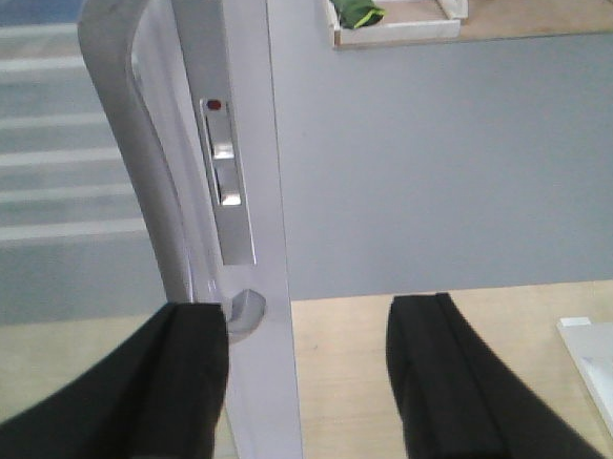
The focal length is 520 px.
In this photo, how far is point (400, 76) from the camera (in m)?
2.33

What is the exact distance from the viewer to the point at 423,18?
2769 millimetres

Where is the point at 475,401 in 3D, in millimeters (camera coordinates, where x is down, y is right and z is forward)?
(27, 27, 85)

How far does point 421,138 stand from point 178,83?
1.75 metres

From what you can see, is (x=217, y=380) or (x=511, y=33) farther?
(x=511, y=33)

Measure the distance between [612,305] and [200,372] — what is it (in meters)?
1.46

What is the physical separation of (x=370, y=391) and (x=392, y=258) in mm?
440

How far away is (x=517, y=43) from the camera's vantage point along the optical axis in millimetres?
2526

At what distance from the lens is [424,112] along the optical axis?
209.4cm

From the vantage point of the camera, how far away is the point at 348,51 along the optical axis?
254.6 centimetres

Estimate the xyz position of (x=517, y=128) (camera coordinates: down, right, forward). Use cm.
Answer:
(-38.7, 81.0, 198.4)

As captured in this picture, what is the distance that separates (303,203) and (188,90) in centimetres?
140.0

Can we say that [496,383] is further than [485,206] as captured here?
No

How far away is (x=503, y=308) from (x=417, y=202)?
1.575 ft

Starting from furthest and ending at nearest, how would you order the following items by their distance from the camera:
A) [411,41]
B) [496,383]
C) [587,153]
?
[411,41] > [587,153] > [496,383]

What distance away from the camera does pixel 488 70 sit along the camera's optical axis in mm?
2338

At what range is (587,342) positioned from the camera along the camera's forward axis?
1159 millimetres

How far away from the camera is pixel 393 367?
0.384ft

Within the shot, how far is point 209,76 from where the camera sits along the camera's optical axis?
302 mm

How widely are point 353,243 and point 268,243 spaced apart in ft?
3.85

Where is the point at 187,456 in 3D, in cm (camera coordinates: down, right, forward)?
(3.4, -1.8, 8.1)

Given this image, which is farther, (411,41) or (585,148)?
(411,41)

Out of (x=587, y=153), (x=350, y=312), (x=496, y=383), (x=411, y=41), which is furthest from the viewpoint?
(x=411, y=41)
